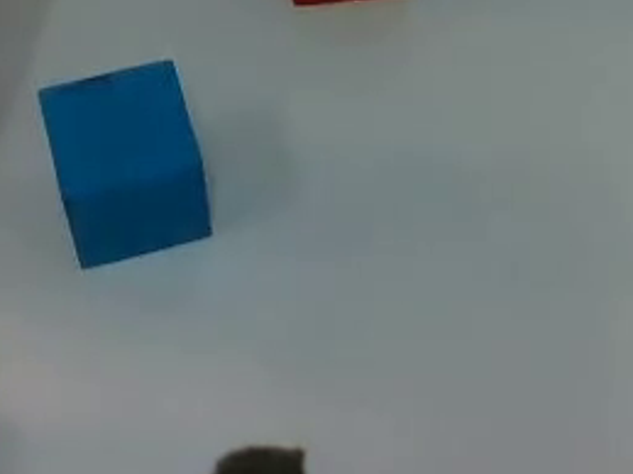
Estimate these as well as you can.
How wide do my fingers need to spread to hold the blue cube?
Answer: Approx. 0.050 m.
What depth would a depth sensor at the camera report for the blue cube?
Answer: Approx. 0.520 m.
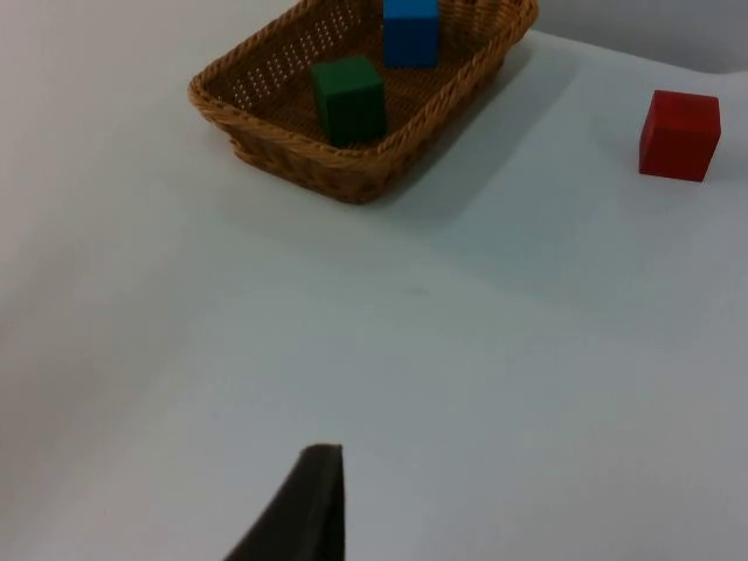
How wide do my fingers need to spread to hold the green cube at (348, 87)?
Answer: Approx. 0.056 m.
What depth would a depth sensor at the camera report for the blue cube at (411, 20)?
Answer: Approx. 0.643 m.
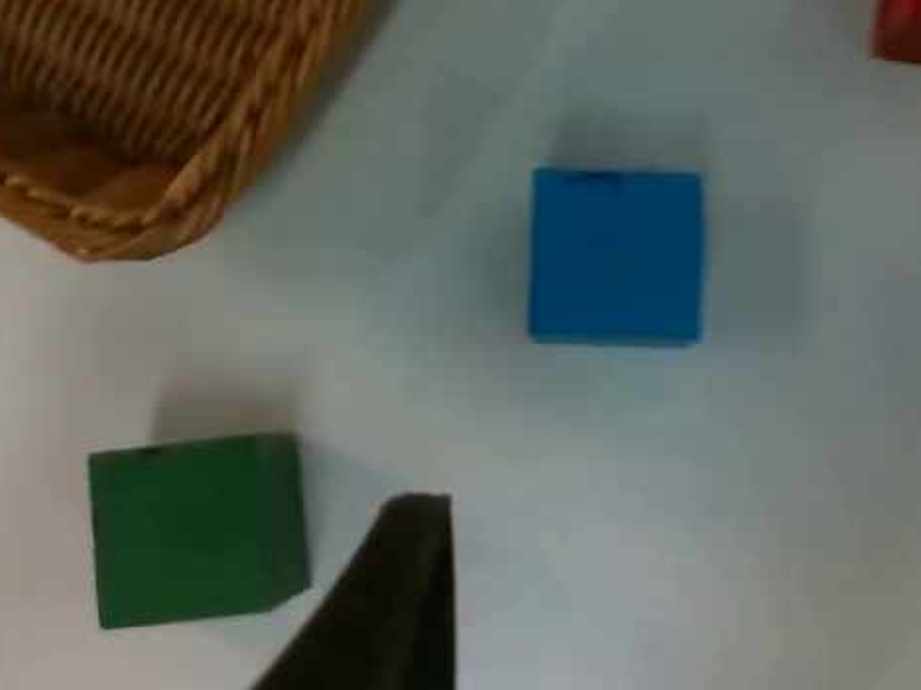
What depth would a depth sensor at the camera report for the green cube at (199, 527)?
Answer: Approx. 0.339 m.
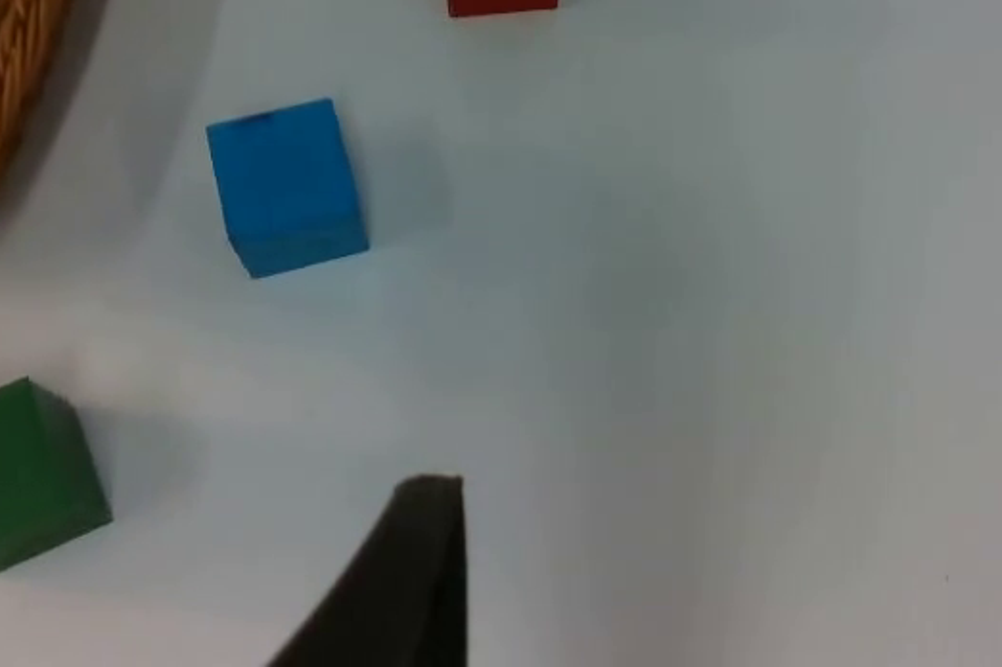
What depth would a depth sensor at the camera report for the blue cube at (282, 169)?
Answer: Approx. 0.443 m.
